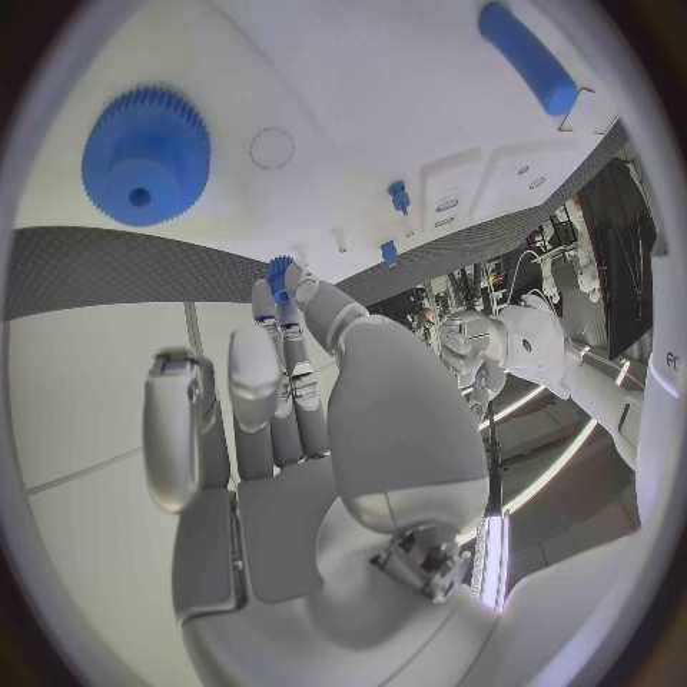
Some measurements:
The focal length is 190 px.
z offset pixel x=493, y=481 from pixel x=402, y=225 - 278mm.
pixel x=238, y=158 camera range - 76mm.
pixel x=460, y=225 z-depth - 227mm.
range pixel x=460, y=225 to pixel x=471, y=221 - 18mm.
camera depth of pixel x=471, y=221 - 217mm.
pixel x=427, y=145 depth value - 96mm.
